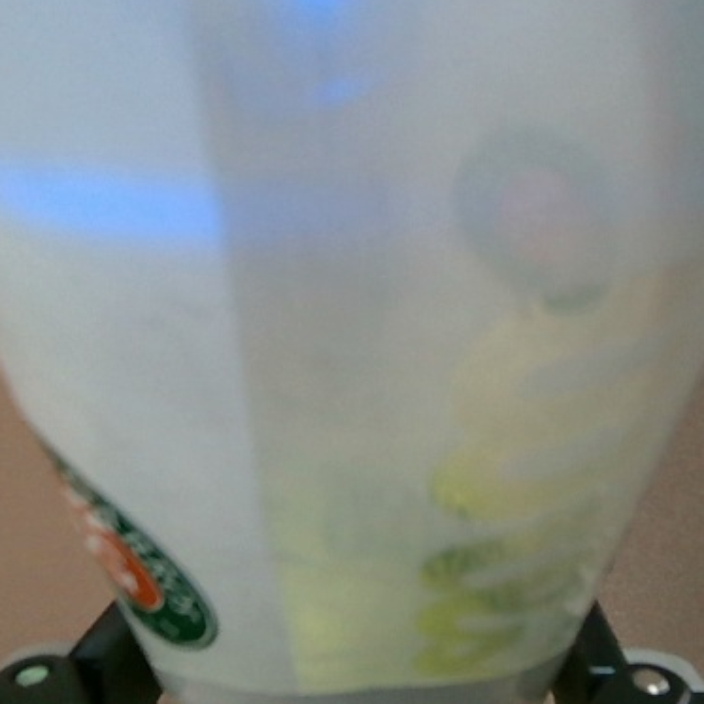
Input: How far to the side of the end effector does the can at (367, 321) lie, in m?
Output: Right by 0.007 meters
Input: Could you estimate how far the can at (367, 321) is from the camera, in m?
Output: 0.064 meters
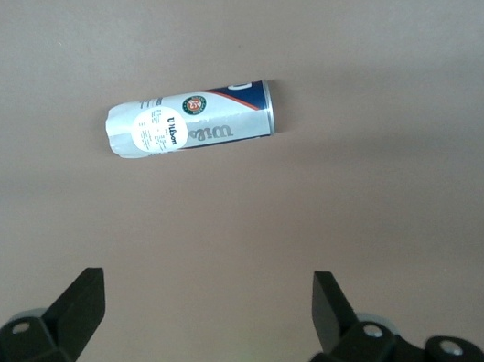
Input: How far to the side of the end effector does the blue-and-white label lie, in m?
Output: Left by 0.040 meters
Input: Could you estimate how far the blue-and-white label is from the camera, in m?
Output: 0.439 meters
